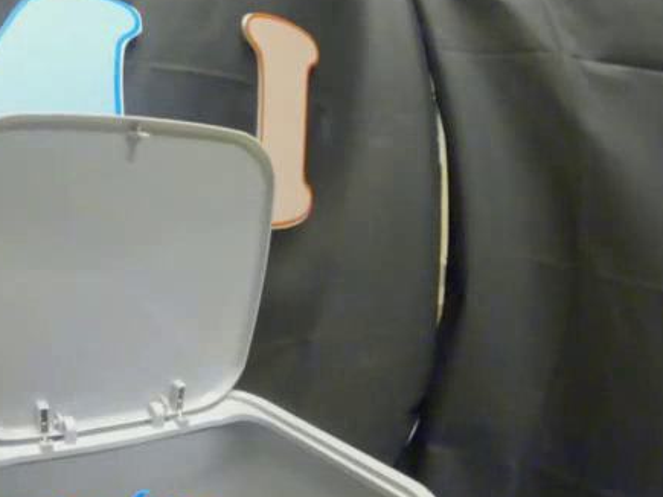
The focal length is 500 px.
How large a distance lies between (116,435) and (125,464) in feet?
0.089

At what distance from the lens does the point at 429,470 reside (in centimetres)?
78.5

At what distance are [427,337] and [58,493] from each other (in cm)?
75.5

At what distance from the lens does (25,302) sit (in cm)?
22.9

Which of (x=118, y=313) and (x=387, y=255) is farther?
(x=387, y=255)

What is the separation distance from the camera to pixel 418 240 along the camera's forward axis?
0.879 metres

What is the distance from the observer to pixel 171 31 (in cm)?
52.3

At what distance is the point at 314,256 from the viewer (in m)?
0.713

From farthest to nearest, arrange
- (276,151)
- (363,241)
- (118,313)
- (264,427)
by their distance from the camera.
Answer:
(363,241), (276,151), (264,427), (118,313)

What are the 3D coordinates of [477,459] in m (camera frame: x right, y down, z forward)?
(0.273, 0.353, 0.708)

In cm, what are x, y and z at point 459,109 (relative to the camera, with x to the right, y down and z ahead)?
(25.3, -27.3, 83.4)

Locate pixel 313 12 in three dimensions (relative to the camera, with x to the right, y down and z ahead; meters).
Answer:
(0.015, -0.432, 0.732)

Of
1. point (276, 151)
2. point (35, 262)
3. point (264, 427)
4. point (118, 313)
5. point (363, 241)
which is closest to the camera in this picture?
point (35, 262)

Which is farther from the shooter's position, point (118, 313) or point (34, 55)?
point (34, 55)

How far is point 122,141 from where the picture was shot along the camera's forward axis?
10.12 inches

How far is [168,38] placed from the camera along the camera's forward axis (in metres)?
0.519

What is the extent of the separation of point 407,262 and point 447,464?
38.9 centimetres

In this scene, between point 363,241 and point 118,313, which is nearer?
point 118,313

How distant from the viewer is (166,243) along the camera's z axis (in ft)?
0.964

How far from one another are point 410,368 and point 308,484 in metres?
0.611

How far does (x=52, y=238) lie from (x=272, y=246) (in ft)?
1.375

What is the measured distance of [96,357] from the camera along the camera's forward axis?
27.2cm

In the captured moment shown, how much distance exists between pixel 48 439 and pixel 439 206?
0.762 metres
